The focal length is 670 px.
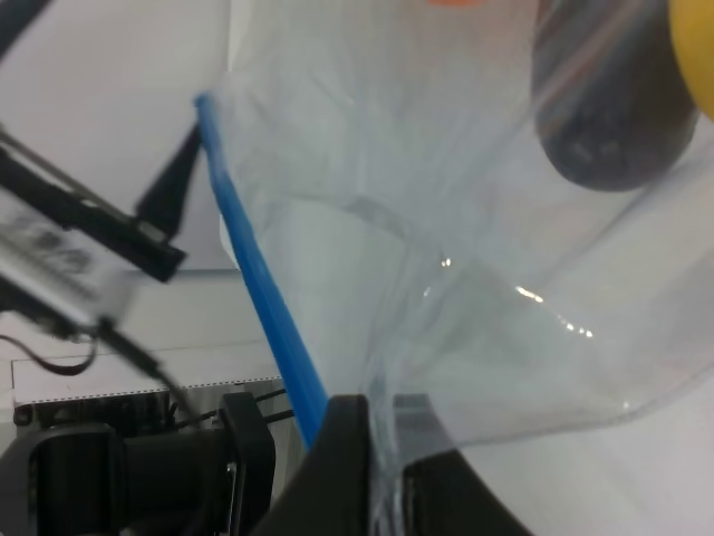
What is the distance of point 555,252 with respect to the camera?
12.38 inches

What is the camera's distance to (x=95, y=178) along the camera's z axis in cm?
85.2

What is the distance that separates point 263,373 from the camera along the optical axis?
1.676 metres

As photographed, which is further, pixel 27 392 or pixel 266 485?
pixel 27 392

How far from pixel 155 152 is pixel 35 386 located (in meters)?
0.903

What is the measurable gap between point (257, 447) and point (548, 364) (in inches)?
12.95

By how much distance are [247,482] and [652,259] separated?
1.286 ft

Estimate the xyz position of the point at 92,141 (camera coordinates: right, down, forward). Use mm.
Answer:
(-320, -159, 826)

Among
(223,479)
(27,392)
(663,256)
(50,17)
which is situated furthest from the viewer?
(27,392)

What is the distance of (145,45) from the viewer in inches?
31.05

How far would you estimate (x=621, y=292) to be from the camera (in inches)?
11.17

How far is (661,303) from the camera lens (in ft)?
0.878

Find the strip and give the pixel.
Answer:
(258,286)

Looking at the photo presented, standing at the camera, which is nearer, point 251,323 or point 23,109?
point 23,109

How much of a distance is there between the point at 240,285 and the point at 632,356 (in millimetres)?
1304

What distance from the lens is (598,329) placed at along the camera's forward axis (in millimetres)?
291

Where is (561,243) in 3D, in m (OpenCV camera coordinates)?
(0.096, -0.013, 0.312)

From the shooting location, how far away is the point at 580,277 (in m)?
0.302
